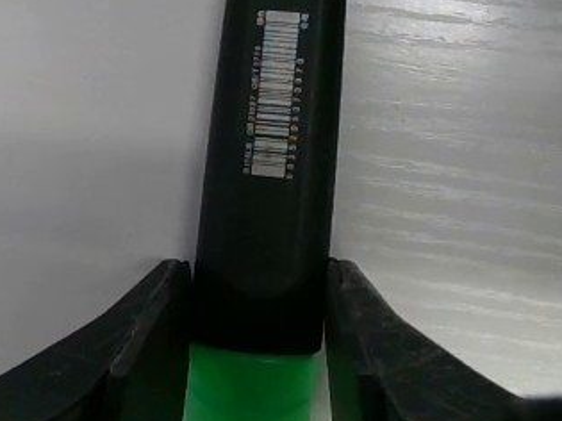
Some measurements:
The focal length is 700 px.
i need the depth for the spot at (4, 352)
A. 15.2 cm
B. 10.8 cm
A
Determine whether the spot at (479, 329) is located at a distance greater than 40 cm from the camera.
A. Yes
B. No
B
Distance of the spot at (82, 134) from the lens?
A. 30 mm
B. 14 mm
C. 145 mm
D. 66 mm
C
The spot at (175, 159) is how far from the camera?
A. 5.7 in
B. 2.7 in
A
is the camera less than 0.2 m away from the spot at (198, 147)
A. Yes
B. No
A
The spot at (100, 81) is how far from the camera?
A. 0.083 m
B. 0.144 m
B
